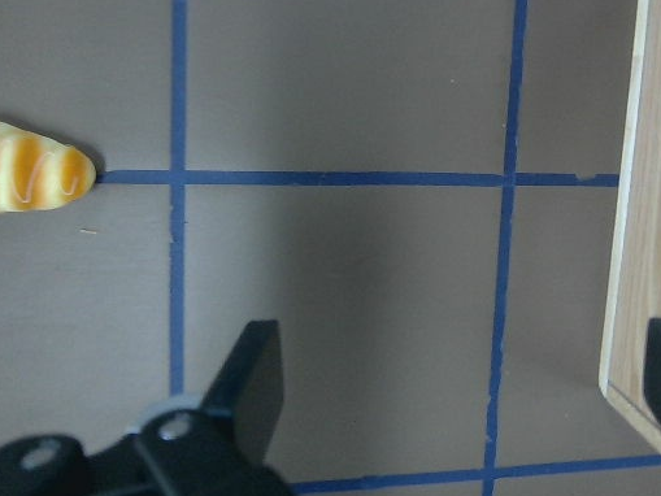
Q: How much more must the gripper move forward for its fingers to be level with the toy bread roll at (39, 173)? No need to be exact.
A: 19 cm along the approach axis.
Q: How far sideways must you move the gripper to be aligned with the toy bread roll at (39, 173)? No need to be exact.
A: 23 cm left, more or less.
